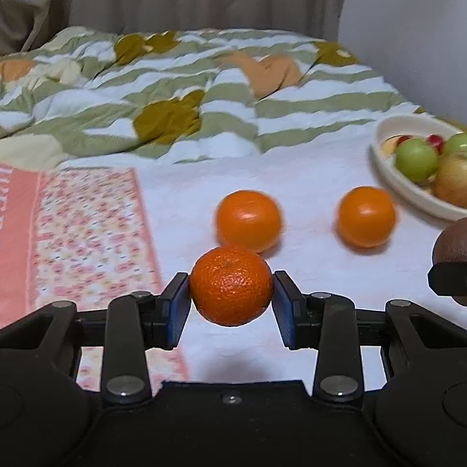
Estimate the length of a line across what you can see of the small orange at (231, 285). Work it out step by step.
True size ≈ 3.2 cm
Opposite edges: (231, 247), (231, 326)
Size in pixels = 326 - 247 = 79 px
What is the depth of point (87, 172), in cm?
40.6
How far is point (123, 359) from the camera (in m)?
0.07
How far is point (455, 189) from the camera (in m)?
0.34
